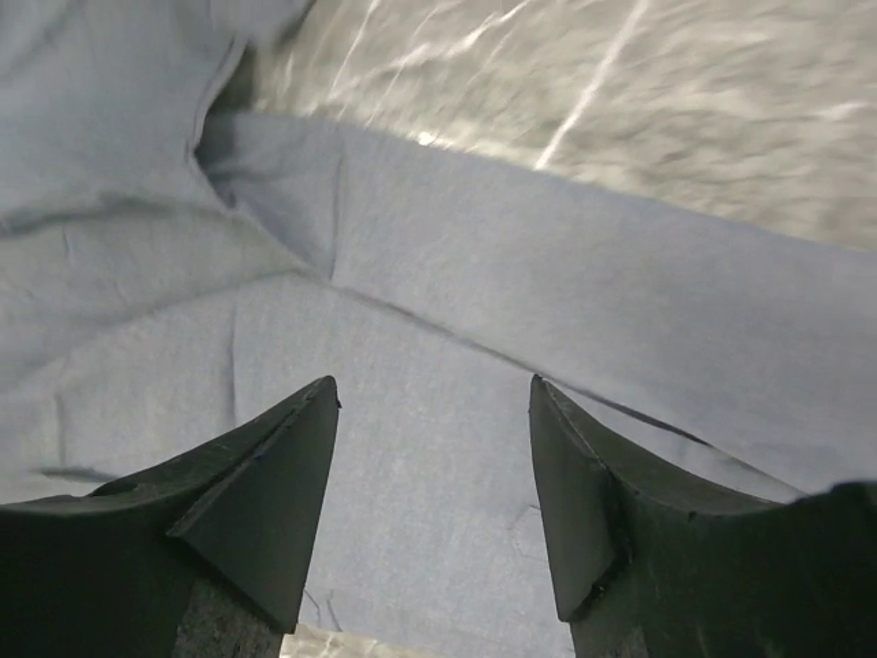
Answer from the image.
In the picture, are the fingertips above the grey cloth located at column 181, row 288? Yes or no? no
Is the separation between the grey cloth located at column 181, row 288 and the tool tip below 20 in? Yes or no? yes
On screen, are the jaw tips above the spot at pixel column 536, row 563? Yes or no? yes
